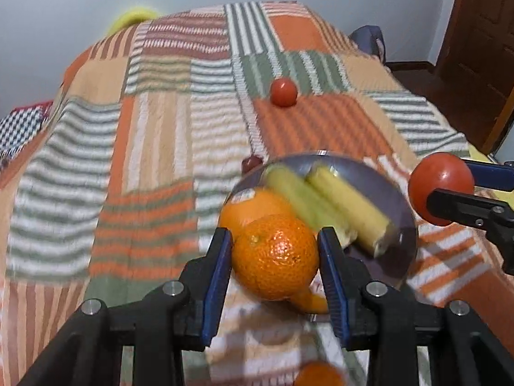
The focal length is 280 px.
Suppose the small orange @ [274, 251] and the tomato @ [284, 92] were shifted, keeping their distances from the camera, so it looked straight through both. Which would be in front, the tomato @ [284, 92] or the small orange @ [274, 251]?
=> the small orange
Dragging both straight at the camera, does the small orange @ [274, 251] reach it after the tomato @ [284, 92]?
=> no
